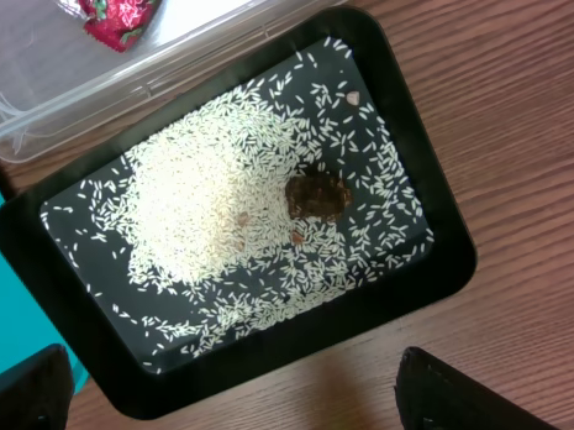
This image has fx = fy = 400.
Which way in the onboard image, up or down, gets the tool pointing at the black tray at (146, 394)? Answer in a sentence.
=> In this camera frame, the fingers aim at the black tray at (146, 394) once they move down.
Along the line the hand is pointing, how far ahead of the fingertips does the black tray at (146, 394) lie? Answer in a sentence.
=> The forward offset of the black tray at (146, 394) from the gripper's fingertips along the tool axis is 15.9 cm.
Side of the black tray at (146, 394) with respect to the end effector: left or right? Answer in a sentence.
=> In the photo, the black tray at (146, 394) is found to the left of the gripper.
